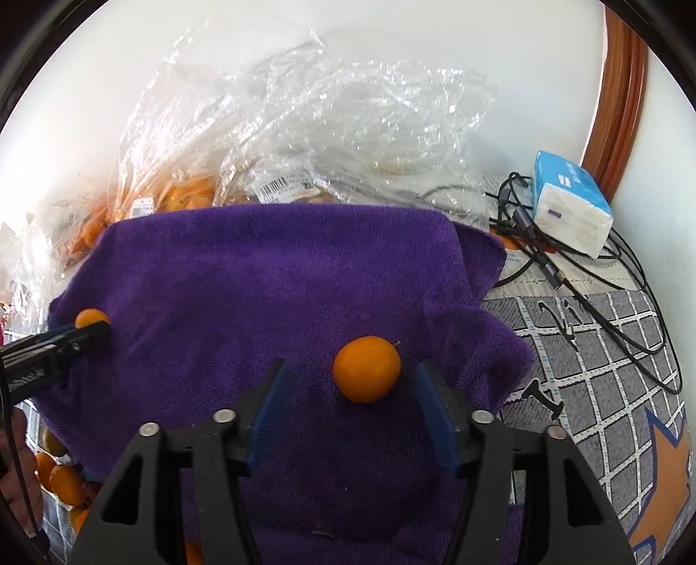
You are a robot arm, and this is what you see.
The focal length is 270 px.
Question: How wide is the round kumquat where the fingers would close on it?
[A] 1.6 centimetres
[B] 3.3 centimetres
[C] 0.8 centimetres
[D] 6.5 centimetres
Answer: [B] 3.3 centimetres

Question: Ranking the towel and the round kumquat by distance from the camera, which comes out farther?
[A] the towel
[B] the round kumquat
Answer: [A] the towel

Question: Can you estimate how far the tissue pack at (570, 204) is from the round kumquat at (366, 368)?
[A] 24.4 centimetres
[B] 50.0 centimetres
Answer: [A] 24.4 centimetres

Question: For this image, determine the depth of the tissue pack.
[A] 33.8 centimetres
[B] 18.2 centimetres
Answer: [B] 18.2 centimetres

